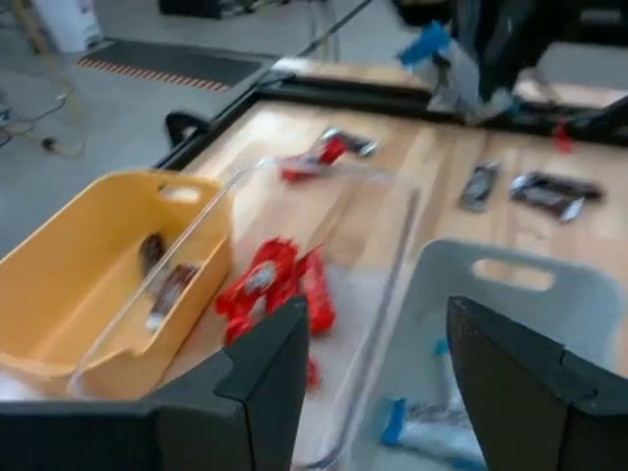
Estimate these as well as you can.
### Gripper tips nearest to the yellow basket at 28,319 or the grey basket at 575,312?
the grey basket

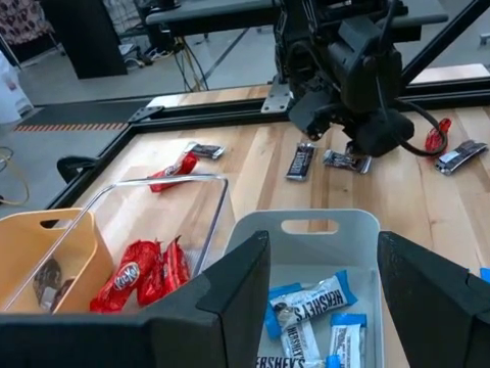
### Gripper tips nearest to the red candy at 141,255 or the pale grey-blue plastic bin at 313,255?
the pale grey-blue plastic bin

